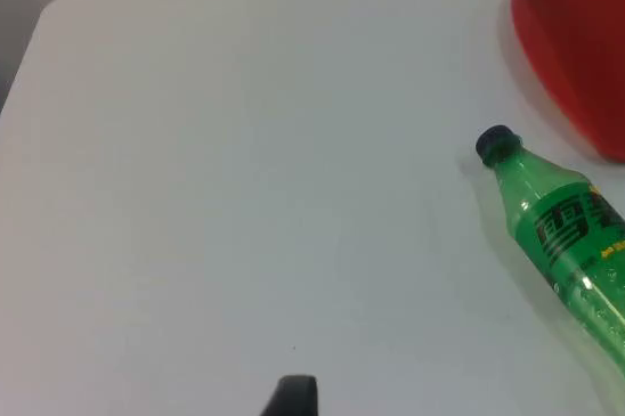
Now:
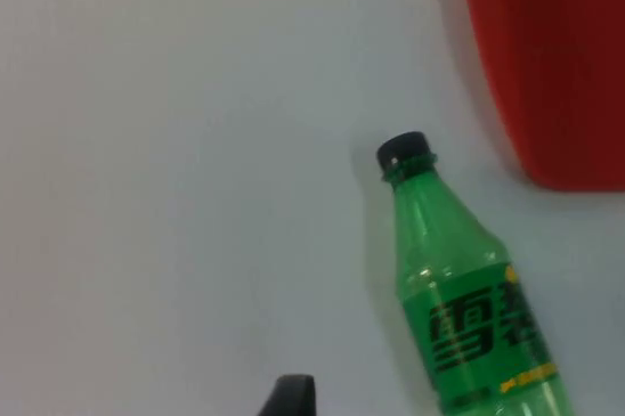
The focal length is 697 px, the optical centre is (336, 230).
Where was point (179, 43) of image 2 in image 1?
[325, 121]
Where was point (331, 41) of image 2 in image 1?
[431, 102]
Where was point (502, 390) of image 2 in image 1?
[603, 255]
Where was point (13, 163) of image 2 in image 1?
[223, 202]
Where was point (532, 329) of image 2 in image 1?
[620, 220]
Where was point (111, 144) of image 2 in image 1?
[286, 182]
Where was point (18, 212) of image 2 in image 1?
[230, 228]
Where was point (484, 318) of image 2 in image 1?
[577, 214]
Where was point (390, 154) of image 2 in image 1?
[485, 142]
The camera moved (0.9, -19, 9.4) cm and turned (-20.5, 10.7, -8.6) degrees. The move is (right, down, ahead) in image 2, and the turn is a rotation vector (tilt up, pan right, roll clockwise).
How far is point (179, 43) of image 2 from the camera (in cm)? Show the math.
Match in image 1: (325, 121)
Lens distortion: small
With the camera's turn undone = (325, 121) rotated by (20.5, -10.7, 8.6) degrees = (221, -179)
Parallax in y = -179 - 43 = -222 px
Pixels from centre = -179 - 230 = -409 px
Depth = (focal length × move down - pixels from centre × move ahead) / parallax = (697 × (-19) - (-409) × 9.4) / (-222) = (-13243 - (-3844.6)) / (-222) = -9398.4 / (-222) = 42.3 cm
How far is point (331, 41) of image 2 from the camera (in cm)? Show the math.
Match in image 1: (431, 102)
Lens distortion: small
With the camera's turn undone = (431, 102) rotated by (20.5, -10.7, 8.6) degrees = (344, -175)
Parallax in y = -175 - 41 = -216 px
Pixels from centre = -175 - 230 = -405 px
Depth = (focal length × move down - pixels from centre × move ahead) / parallax = (697 × (-19) - (-405) × 9.4) / (-216) = (-13243 - (-3807)) / (-216) = -9436 / (-216) = 43.7 cm
